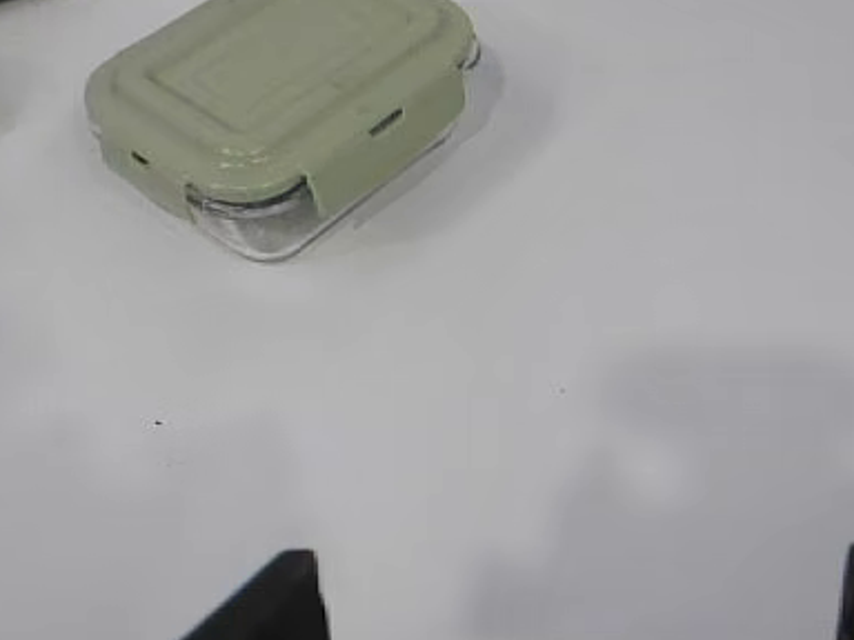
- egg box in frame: no
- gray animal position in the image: not in frame
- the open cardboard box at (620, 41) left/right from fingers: can't see any open cardboard box
- lunch box visible: yes
